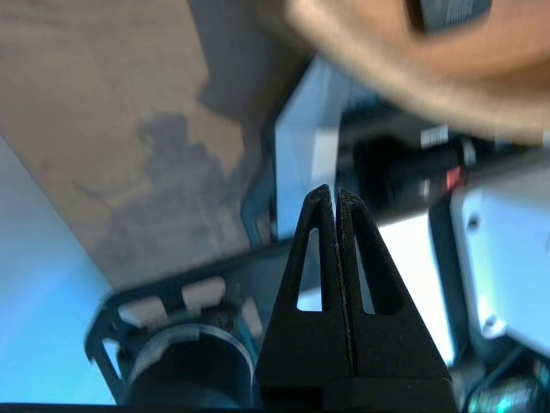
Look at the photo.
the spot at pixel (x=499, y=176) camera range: 253 millimetres
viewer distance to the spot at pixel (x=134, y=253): 838 millimetres
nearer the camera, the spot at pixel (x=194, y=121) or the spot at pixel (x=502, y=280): The spot at pixel (x=502, y=280)
